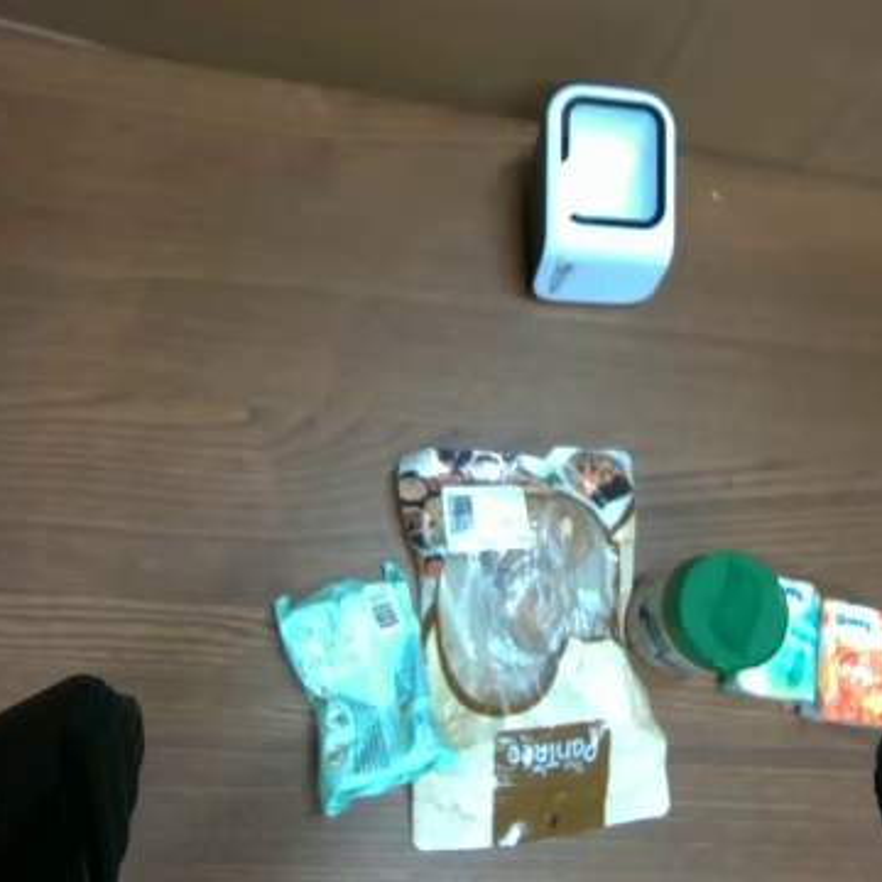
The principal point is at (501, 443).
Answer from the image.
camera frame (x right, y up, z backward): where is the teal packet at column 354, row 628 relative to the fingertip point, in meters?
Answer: (-0.081, -0.070, -0.353)
